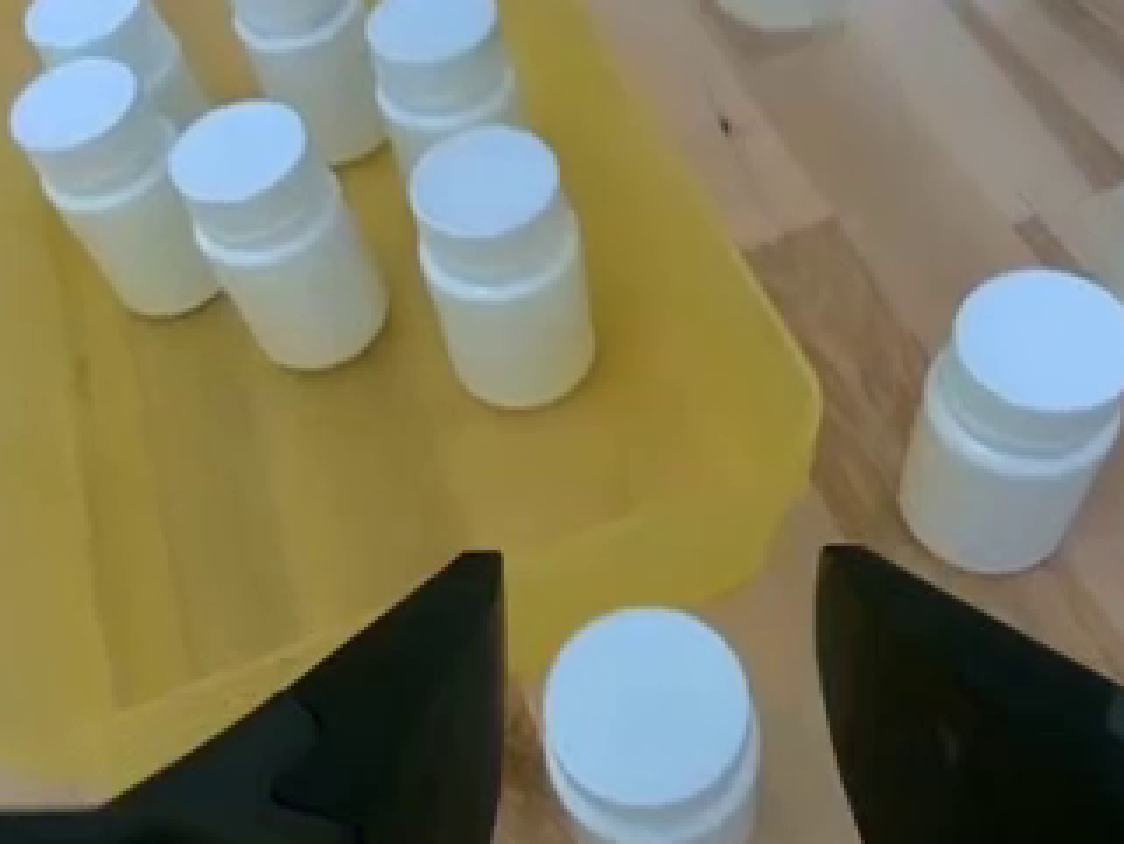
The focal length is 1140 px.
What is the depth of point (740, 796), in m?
0.205
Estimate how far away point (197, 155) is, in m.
0.283
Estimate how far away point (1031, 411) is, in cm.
21.7
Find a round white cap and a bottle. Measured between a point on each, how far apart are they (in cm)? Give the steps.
Round white cap: pixel (432, 26), depth ≈ 29.8 cm
Bottle: pixel (1031, 376), depth ≈ 21.9 cm
Difference across the image ≈ 15.7 cm
Depth difference = 29.8 − 21.9 = 7.9 cm
Distance = √(difference across the image² + depth difference²) = √(15.7² + 7.9²) = 17.6 cm
